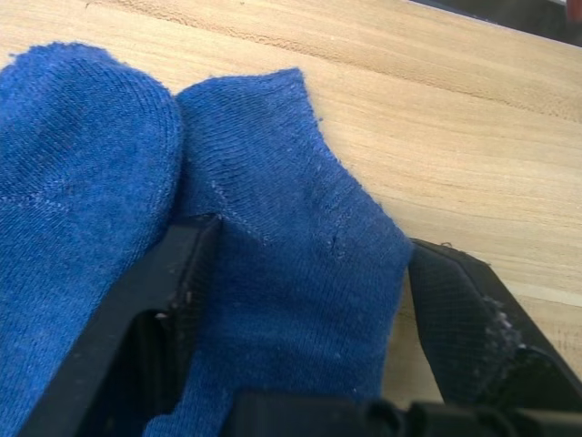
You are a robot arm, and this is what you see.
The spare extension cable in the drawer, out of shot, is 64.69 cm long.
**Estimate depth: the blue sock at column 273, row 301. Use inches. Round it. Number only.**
4

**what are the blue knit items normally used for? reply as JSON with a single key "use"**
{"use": "worn on the feet"}

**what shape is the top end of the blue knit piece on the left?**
rounded

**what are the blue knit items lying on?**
a light wooden surface

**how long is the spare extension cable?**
64.69 cm

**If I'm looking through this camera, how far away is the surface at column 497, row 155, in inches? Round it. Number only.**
5

